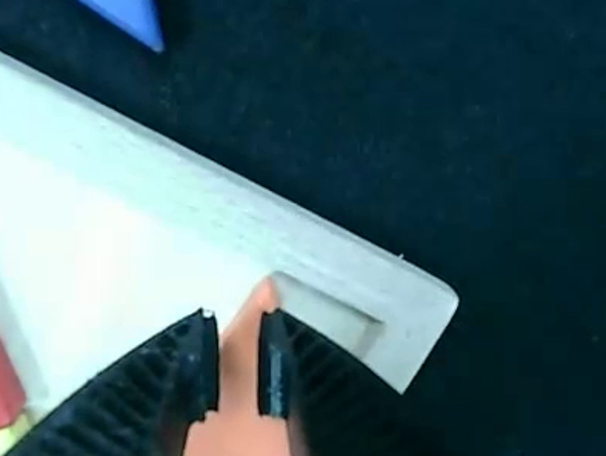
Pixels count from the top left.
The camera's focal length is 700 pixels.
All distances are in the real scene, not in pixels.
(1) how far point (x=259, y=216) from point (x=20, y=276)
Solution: Roughly 4.7 centimeters.
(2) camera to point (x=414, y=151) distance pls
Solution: Roughly 13.1 centimeters.
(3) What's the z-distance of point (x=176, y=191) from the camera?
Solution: Roughly 12.2 centimeters.
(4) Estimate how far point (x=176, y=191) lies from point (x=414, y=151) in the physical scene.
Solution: Roughly 4.5 centimeters.
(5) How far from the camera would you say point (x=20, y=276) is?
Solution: Roughly 12.9 centimeters.
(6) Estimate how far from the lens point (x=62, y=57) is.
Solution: Roughly 12.2 centimeters.
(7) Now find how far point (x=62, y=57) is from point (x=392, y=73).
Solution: Roughly 5.9 centimeters.
